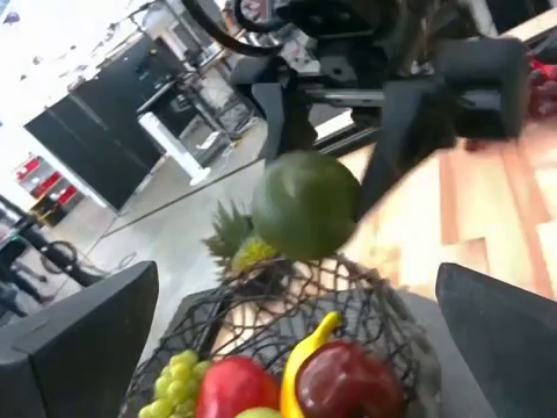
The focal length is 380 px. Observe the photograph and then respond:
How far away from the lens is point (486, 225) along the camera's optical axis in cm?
38.8

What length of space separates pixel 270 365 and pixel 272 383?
0.072 metres

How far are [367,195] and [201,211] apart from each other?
11.159 ft

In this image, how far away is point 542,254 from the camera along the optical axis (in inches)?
13.00

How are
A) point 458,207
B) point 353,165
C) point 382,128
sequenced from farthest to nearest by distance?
point 353,165
point 458,207
point 382,128

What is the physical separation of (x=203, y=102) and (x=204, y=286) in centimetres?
277.9

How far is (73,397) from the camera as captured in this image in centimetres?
6.6

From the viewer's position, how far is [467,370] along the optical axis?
0.965 ft

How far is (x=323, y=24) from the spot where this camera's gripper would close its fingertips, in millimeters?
173

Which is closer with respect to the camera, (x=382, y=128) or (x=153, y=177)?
(x=382, y=128)

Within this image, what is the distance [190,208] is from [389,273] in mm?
3505

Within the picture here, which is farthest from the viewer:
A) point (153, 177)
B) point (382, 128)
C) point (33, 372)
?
point (153, 177)

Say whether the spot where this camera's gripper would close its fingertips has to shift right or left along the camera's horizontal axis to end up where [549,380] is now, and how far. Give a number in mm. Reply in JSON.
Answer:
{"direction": "right", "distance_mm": 45}

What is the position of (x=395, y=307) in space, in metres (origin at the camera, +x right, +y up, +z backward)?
(0.086, -0.073, -0.280)

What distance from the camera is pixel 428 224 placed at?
43.8 centimetres

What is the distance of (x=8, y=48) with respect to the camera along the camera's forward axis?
4.293 m

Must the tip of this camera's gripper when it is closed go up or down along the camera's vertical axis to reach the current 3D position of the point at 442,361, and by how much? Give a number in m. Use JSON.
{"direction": "down", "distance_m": 0.105}

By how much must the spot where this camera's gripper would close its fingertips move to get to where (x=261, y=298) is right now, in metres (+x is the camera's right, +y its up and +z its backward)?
(-0.029, -0.099, -0.389)

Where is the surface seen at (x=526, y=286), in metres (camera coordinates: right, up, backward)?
(0.207, -0.065, -0.318)

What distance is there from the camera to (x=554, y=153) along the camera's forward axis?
15.82 inches

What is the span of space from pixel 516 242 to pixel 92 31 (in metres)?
5.544

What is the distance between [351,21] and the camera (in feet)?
0.701

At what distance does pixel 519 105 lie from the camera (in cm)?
18.7

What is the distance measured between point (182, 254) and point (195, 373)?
281.1 centimetres

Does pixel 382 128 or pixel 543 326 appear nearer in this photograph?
pixel 543 326

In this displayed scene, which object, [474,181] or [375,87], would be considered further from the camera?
[474,181]

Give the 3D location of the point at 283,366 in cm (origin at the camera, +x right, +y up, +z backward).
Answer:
(0.5, -16.4, -39.1)
